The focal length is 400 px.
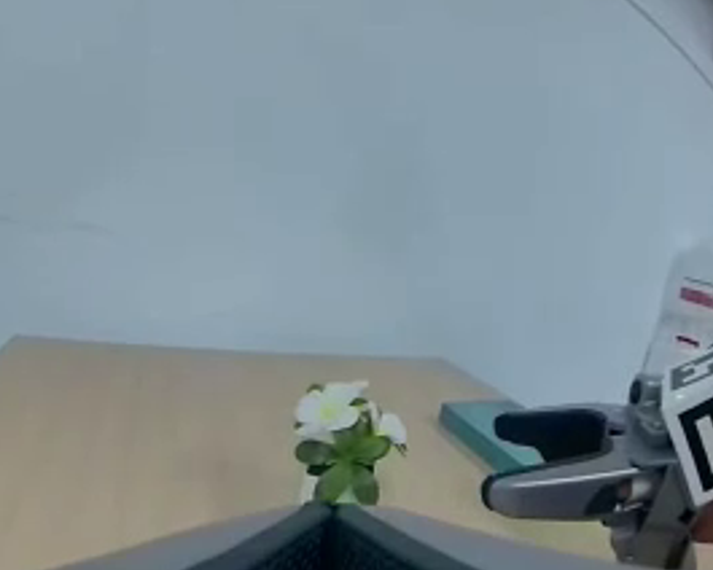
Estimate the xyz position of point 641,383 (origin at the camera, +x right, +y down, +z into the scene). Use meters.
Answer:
(0.207, 0.067, 0.259)

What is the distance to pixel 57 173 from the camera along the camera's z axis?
2.133ft

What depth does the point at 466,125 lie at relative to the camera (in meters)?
1.005

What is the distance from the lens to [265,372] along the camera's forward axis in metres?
0.738

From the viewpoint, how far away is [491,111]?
102.8 cm

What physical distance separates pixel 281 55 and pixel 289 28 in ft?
0.211

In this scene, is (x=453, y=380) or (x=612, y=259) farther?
(x=612, y=259)

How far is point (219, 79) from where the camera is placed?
0.746m

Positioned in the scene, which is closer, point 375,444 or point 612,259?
point 375,444

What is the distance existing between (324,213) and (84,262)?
0.507 metres

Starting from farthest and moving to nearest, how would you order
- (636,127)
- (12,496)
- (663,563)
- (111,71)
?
(636,127) → (111,71) → (12,496) → (663,563)

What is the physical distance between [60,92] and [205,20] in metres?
0.316

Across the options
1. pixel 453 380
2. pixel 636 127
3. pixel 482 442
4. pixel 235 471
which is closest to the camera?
pixel 235 471

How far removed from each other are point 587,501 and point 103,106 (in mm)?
903

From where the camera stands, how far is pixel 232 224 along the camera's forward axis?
81.1 cm

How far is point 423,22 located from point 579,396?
1374mm

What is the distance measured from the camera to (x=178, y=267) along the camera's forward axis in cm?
77.9

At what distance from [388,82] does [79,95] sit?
65.2cm

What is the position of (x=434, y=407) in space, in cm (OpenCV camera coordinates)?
(14.5, 22.4, 72.3)

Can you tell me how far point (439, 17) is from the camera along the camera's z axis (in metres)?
0.920

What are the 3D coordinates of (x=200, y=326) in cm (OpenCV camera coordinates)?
(-32.9, 8.6, 81.8)

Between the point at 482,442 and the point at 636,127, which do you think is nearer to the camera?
the point at 482,442

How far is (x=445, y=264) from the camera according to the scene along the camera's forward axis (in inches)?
41.35
